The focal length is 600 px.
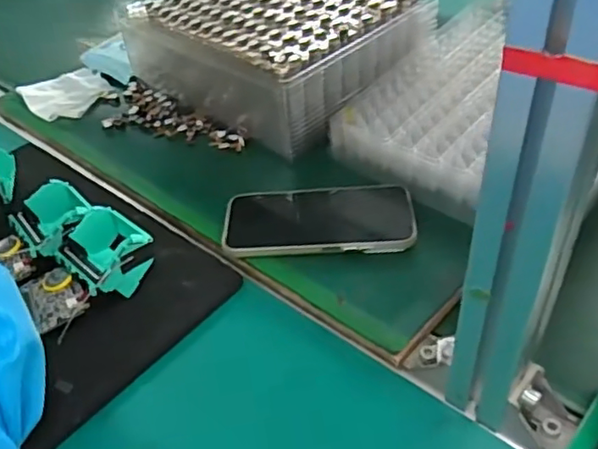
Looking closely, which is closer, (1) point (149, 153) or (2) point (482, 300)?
(2) point (482, 300)

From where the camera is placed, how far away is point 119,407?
16.81 inches

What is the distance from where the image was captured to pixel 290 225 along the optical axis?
642mm

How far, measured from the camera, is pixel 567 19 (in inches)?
8.55

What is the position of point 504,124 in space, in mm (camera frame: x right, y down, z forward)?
(88, -43, 258)

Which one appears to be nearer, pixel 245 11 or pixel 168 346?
pixel 168 346

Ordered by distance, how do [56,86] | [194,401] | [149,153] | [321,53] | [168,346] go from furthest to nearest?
[56,86], [149,153], [321,53], [168,346], [194,401]

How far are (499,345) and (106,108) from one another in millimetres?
551

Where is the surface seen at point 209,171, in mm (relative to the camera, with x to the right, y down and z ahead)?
(-91, -54, 618)

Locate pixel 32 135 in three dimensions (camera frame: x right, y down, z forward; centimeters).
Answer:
(-31.3, -10.4, 71.3)

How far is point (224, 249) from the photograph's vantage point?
0.516 metres

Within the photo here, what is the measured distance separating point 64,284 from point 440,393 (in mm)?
313

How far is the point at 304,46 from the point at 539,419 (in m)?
0.383

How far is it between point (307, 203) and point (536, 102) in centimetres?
40.9

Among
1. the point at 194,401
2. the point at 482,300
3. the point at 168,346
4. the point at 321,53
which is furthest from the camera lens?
the point at 321,53

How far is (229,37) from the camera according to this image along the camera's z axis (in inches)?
23.72

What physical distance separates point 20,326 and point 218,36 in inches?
14.00

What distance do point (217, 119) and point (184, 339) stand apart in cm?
27.8

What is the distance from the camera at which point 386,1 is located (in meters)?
0.642

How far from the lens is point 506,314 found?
322mm

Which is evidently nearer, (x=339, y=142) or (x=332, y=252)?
(x=332, y=252)

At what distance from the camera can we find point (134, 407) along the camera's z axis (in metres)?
0.425

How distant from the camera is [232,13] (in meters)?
0.641
